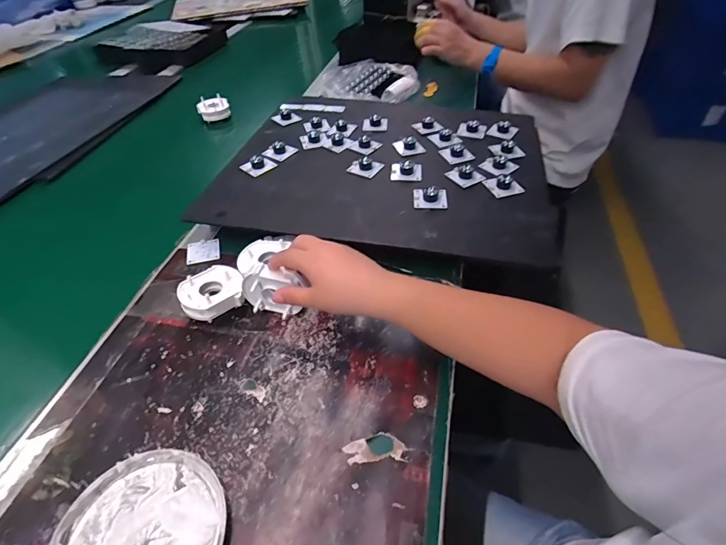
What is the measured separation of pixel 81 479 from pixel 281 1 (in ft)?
5.199

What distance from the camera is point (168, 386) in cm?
40.4

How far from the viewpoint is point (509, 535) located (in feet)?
1.558

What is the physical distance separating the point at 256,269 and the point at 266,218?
0.121 meters

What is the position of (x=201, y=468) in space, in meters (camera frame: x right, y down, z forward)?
(-0.139, 0.168, 0.341)

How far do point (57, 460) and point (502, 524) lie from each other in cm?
48.5

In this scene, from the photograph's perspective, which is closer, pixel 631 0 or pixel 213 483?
pixel 213 483

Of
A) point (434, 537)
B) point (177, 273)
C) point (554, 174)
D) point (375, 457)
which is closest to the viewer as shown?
point (434, 537)

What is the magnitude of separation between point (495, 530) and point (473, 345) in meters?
0.274

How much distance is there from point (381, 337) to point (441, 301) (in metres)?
0.100

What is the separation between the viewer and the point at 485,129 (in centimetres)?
68.5

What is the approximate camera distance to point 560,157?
102.7cm

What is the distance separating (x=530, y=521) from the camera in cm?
49.4

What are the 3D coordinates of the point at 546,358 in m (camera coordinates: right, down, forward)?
(0.161, 0.075, 0.350)

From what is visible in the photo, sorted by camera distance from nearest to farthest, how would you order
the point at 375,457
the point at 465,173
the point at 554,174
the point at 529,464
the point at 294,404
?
the point at 375,457, the point at 294,404, the point at 465,173, the point at 529,464, the point at 554,174

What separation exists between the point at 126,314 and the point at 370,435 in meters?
0.326

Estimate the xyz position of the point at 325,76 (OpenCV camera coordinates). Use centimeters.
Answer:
(-8.6, -44.6, 90.3)

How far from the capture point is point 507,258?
0.465m

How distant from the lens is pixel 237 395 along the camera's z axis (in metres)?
0.394

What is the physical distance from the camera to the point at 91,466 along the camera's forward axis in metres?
0.351

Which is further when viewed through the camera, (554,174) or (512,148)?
(554,174)

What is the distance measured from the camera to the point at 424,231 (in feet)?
1.650

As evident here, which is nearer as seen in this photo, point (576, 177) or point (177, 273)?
point (177, 273)
